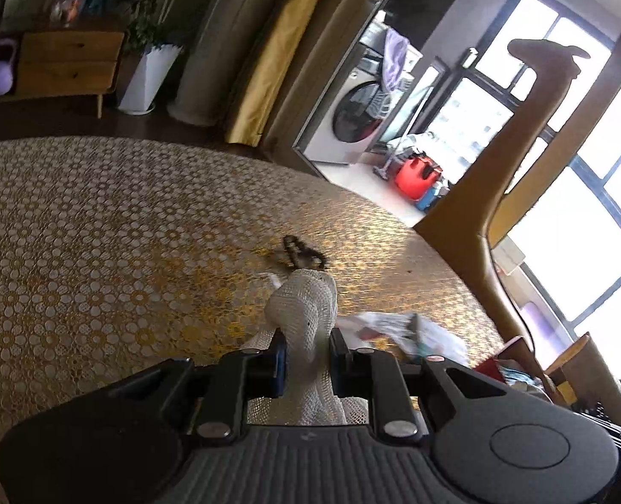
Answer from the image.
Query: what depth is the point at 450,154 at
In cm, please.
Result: Approx. 250.8 centimeters
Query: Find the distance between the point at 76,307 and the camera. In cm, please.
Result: Approx. 24.3 centimeters
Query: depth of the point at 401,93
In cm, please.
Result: Approx. 196.3 centimeters
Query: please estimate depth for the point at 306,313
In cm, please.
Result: Approx. 13.4 centimeters
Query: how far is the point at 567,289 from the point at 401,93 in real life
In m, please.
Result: Approx. 2.008 meters
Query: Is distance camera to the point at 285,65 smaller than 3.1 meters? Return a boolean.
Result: True
